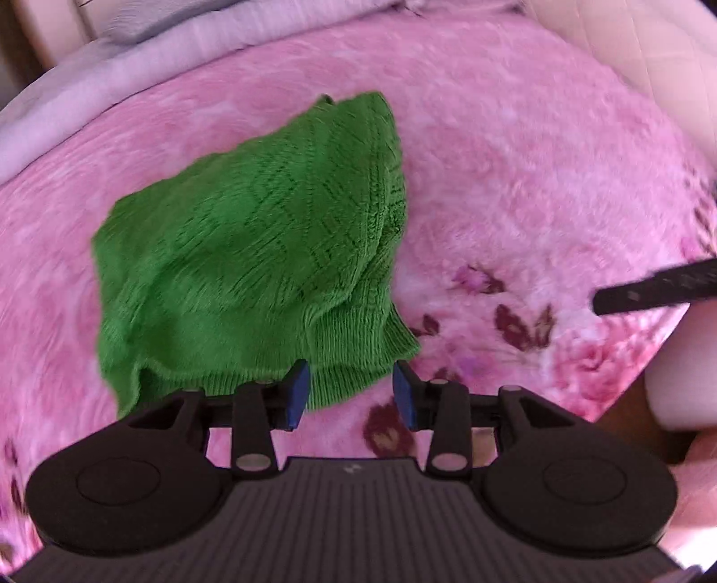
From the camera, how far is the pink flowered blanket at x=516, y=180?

356 millimetres

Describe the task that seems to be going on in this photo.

The gripper seems to be handling or folding a green knitted garment laid on a pink flowered cloth.

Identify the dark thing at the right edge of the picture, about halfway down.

It is a blurry, black, elongated object with a rounded tip, possibly part of another gripper.

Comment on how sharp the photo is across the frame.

The middle of the photo is fairly clear, while the outer areas look blurry.

